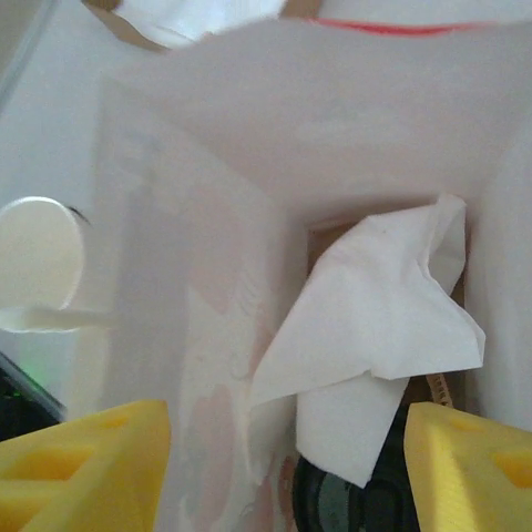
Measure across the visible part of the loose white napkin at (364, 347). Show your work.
Real span ~ 12.9 cm
Endpoints: (297, 416), (464, 246)
Span in the image = sqrt((464 - 297)**2 + (416 - 246)**2) = 238 px
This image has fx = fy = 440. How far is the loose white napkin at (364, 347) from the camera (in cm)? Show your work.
Distance = focal length * real span / span in the image = 440 * 12.9 / 238 = 23.8 cm
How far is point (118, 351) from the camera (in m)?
0.12
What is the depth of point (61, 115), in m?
0.47
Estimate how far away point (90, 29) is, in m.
0.47
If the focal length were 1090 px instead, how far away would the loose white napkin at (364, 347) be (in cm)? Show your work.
Distance = focal length * real span / span in the image = 1090 * 12.9 / 238 = 59.1 cm
